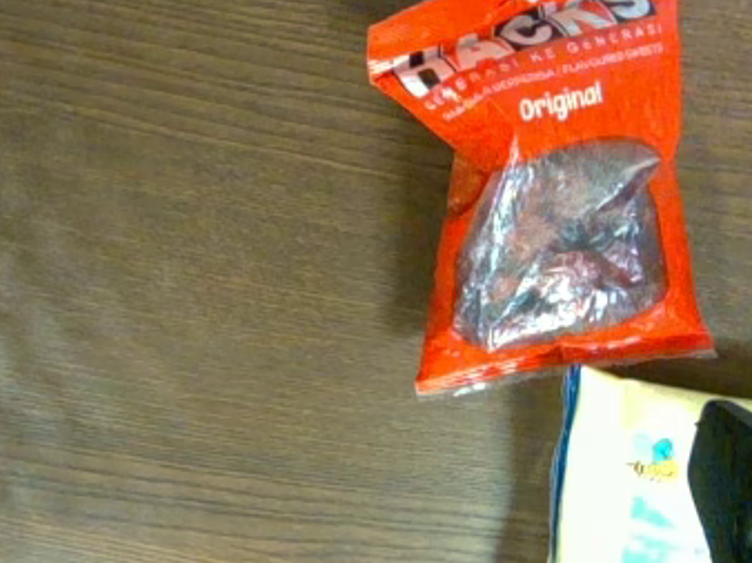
Say whether the glossy red snack bag at x=552, y=154 is left of the gripper. (yes/no)
no
From the tips of the fingers, how far forward along the approach axis is the glossy red snack bag at x=552, y=154?
Around 139 millimetres forward.
